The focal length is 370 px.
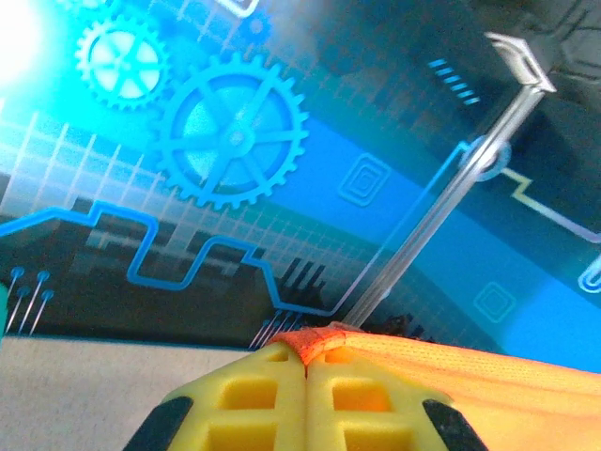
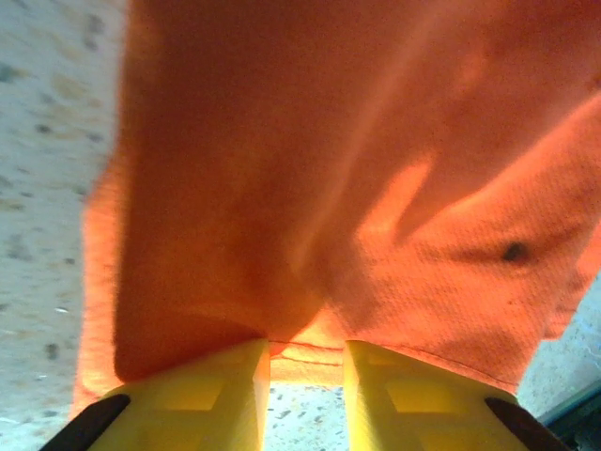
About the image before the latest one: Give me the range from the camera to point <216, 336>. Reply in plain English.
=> About 35.9 inches from the camera.
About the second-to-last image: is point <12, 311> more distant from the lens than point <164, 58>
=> yep
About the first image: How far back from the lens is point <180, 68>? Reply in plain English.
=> Around 21.8 inches.
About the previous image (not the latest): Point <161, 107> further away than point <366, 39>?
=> nope
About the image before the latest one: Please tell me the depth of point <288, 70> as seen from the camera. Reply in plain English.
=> I'd say 24.7 inches.
